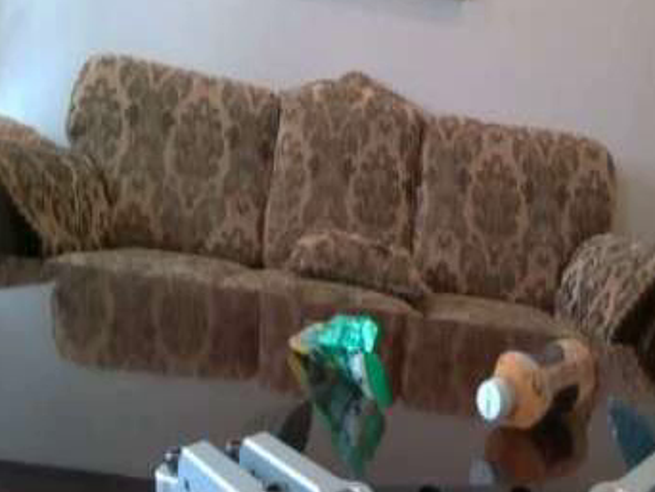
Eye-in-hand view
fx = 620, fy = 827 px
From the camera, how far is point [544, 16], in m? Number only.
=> 2.54
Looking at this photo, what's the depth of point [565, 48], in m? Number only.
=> 2.54
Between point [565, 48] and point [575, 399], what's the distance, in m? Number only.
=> 2.10
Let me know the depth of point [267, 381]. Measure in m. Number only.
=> 0.75
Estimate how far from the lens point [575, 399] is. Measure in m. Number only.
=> 0.73
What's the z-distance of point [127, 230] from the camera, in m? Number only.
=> 2.33
